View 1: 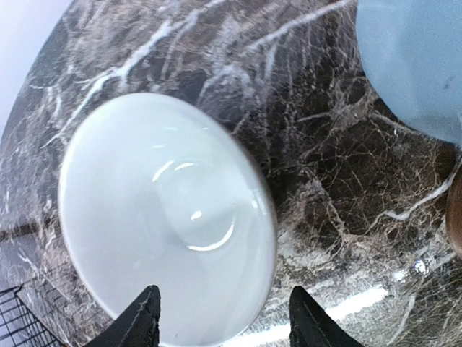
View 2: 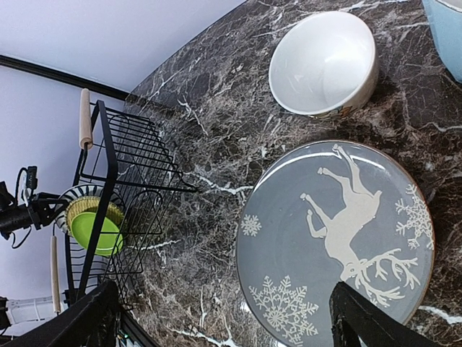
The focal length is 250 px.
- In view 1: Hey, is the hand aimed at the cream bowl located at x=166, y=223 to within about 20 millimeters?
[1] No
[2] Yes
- 1
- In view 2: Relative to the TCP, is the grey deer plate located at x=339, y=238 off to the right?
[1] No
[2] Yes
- 2
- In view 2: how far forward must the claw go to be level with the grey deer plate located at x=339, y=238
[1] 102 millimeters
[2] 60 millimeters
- 1
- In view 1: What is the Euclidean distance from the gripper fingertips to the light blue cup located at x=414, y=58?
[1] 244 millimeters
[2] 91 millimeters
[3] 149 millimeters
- 3
